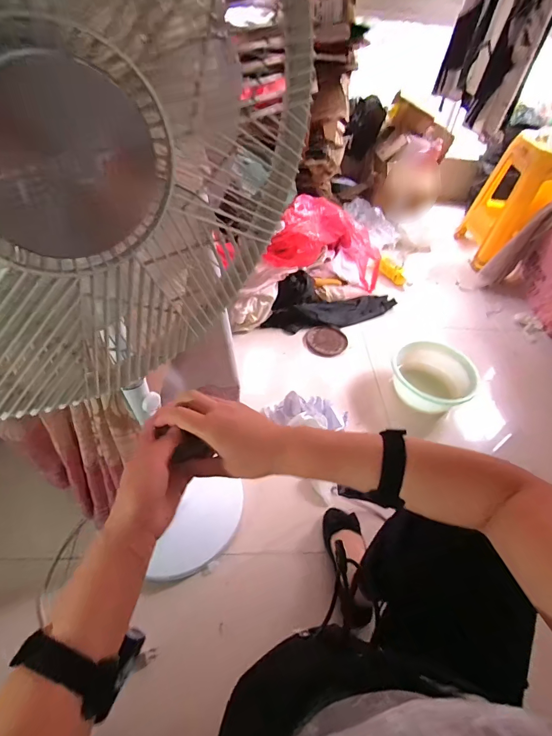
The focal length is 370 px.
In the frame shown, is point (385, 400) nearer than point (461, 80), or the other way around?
point (385, 400)

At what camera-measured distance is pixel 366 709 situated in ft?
1.08

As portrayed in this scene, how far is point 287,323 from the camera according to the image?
1.32 m

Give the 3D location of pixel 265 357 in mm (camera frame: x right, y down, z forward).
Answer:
(-37, -36, 1284)

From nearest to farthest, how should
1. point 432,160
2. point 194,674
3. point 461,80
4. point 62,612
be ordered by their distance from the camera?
point 62,612 → point 194,674 → point 461,80 → point 432,160

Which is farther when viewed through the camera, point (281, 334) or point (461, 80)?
point (461, 80)

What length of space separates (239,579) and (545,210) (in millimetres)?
1638

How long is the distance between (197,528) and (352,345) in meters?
0.79

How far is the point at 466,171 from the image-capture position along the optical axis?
5.859 ft

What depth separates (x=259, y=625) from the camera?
73.8 cm

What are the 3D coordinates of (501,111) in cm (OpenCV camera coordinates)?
(84.7, -96.0, 141.8)

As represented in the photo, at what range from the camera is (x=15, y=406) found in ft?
0.89

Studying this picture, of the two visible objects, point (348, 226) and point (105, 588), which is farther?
point (348, 226)

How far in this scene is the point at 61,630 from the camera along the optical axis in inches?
11.64

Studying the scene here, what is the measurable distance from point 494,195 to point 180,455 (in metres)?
1.89

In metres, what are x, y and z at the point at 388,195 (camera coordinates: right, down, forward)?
(0.547, -0.835, 1.824)

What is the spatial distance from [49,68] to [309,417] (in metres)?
0.89

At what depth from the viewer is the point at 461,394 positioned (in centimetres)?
114.4

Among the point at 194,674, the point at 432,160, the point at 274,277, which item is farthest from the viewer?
the point at 432,160

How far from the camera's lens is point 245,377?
1249 mm

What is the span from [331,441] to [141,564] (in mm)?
212

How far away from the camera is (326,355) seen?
1.30 m

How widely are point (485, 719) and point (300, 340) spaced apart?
45.17 inches
